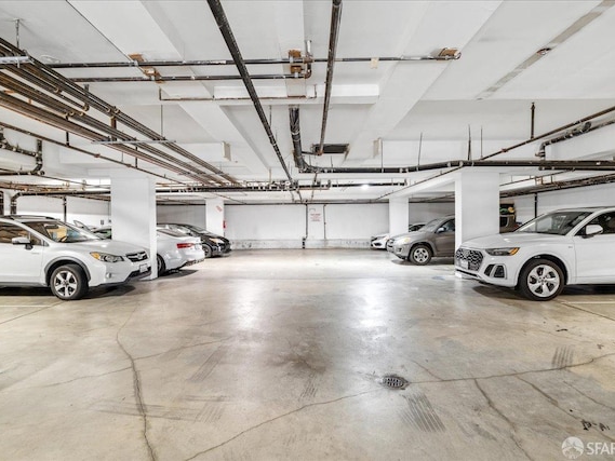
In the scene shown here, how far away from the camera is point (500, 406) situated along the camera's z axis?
2.08m

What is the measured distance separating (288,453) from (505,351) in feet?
8.09

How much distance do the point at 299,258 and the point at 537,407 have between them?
30.6ft

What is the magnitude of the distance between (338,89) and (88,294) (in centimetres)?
550

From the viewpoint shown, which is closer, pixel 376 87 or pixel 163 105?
pixel 376 87

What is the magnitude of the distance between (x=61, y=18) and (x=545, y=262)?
6543 mm

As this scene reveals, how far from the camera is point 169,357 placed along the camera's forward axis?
9.42 ft

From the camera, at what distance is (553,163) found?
5.47m

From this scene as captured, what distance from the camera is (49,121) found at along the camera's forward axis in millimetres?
3389

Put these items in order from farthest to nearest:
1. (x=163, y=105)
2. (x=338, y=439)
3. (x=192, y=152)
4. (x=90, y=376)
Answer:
(x=192, y=152)
(x=163, y=105)
(x=90, y=376)
(x=338, y=439)

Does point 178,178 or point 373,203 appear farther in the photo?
point 373,203

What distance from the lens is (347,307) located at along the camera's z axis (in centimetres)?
460

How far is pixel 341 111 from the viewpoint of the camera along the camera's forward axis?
4.49m

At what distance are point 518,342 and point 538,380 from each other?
2.71 ft

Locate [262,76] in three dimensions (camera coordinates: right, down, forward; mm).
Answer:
(-465, -1576, 3009)

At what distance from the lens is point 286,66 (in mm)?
2994

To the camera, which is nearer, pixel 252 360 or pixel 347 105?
pixel 252 360

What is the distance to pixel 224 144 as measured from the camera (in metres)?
5.79

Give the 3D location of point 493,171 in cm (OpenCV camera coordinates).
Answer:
(426, -137, 679)

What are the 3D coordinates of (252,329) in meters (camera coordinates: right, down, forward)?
(-0.68, 1.23, 3.64)

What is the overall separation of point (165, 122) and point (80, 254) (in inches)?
105

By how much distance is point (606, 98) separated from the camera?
386 cm

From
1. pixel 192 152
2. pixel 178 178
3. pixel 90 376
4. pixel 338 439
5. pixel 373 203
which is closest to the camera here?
pixel 338 439
